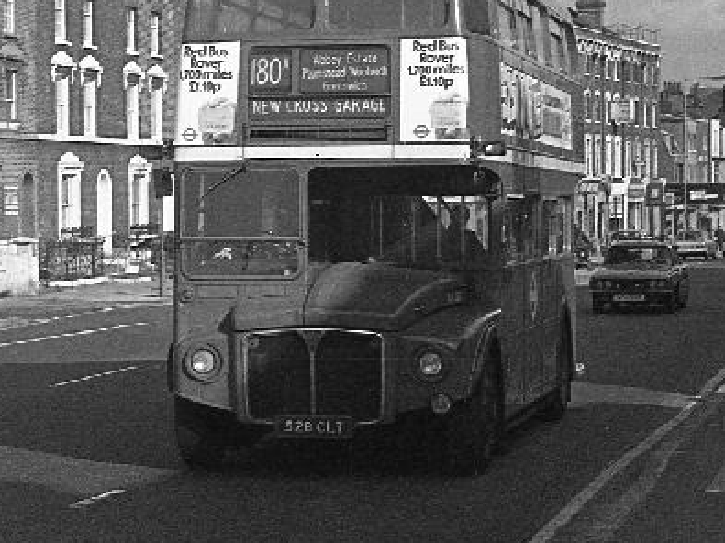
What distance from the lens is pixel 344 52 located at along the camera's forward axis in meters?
15.8

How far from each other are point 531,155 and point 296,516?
5917 millimetres

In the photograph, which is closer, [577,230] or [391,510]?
[391,510]

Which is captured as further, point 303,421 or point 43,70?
point 43,70

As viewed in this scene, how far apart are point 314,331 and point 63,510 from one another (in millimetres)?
2451

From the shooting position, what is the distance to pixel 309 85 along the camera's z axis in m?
15.7

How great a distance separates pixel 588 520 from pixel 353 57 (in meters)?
4.36

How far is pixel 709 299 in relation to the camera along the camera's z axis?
50757 mm

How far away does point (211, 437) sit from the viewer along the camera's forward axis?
51.9 ft

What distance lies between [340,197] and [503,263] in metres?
1.98

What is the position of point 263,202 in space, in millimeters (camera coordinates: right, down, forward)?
(-784, -544, 15647)

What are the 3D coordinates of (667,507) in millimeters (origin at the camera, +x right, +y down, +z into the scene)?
(2161, 1671, 14148)

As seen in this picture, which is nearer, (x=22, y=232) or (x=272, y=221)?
(x=272, y=221)

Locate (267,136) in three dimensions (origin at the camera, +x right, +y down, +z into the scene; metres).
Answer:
(-0.76, -1.07, 15.70)

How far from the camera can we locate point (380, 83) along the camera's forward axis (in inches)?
617

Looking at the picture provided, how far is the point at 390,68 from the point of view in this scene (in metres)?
15.7

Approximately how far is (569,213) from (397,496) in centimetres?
767

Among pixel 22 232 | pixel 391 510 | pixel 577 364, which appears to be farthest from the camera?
pixel 22 232

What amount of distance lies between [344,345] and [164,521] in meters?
2.42

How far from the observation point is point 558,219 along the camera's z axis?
2069cm

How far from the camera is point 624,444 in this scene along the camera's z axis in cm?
1854

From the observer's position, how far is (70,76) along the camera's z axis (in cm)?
6502

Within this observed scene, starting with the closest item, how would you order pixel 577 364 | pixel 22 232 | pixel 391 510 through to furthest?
pixel 391 510, pixel 577 364, pixel 22 232
